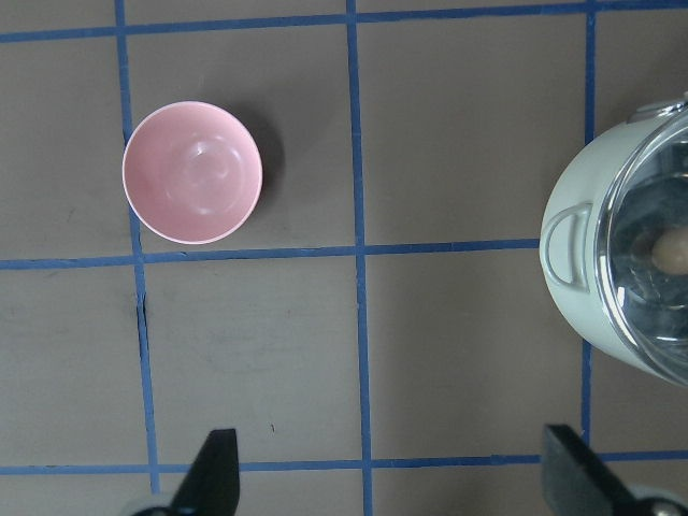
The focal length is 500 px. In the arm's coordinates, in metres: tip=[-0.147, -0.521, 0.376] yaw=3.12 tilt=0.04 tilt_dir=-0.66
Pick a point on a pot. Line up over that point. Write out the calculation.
Pot: at (621, 192)
Where the gripper would land: (370, 285)
Gap right in the image ~ 0.192 m
Gap up in the image ~ 0.089 m
Image right, in the arm's axes = (cos(yaw), sin(yaw)) = (cos(3.12), sin(3.12)) = (-1.000, 0.022)
Image up, in the arm's axes = (-sin(yaw), cos(yaw)) = (-0.022, -1.000)
Move = gap right * image right + gap up * image up = 0.192 * (-1.000, 0.022) + 0.089 * (-0.022, -1.000) = (-0.194, -0.085) m
Goal = tip + move = (-0.147, -0.521) + (-0.194, -0.085) = (-0.341, -0.606) m
Distance to move = sqrt((-0.194)**2 + (-0.085)**2) = 0.212 m
Lined up before the move (within 0.02 m)? 0.212 >= 0.02, so no
